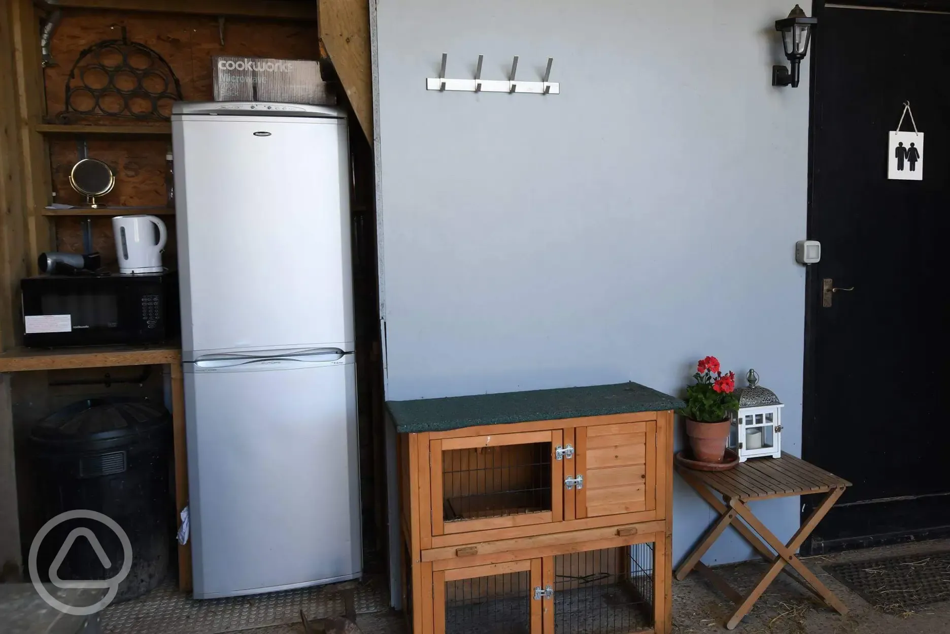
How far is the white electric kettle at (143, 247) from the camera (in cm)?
276.8
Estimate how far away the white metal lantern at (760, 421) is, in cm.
270.7
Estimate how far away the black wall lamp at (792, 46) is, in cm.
264.3
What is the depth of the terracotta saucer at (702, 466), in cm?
259.0
